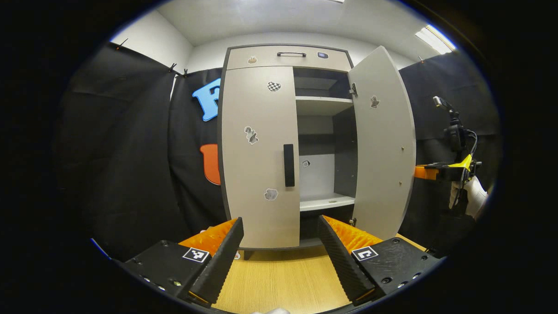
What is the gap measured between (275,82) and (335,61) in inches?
11.69

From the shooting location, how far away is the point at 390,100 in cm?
27.8

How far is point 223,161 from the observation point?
0.459 m

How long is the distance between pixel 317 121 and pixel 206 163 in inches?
29.64

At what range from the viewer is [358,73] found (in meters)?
0.393

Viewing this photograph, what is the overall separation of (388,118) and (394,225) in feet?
1.104

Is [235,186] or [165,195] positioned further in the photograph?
[165,195]

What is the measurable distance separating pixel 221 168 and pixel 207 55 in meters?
1.778

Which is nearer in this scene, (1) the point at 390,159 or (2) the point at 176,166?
(1) the point at 390,159

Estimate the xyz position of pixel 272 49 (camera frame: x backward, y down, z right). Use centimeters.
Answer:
(-44.8, -49.3, -3.2)

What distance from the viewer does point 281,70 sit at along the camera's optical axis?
456mm

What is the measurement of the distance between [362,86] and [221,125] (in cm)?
50.4

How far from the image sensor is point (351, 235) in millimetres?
97

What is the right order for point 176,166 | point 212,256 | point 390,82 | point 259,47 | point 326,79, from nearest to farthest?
1. point 212,256
2. point 390,82
3. point 259,47
4. point 326,79
5. point 176,166

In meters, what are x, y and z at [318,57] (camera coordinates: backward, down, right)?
(-0.460, -0.463, 0.158)

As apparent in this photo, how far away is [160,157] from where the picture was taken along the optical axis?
2.264 ft

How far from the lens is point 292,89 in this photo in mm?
462

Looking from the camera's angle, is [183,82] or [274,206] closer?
[274,206]

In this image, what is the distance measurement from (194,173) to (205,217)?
1.261 feet

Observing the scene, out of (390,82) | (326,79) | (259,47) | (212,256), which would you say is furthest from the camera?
(326,79)

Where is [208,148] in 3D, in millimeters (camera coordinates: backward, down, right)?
(-897, -63, -465)

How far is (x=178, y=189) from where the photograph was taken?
837 mm

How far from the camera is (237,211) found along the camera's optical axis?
0.483 m
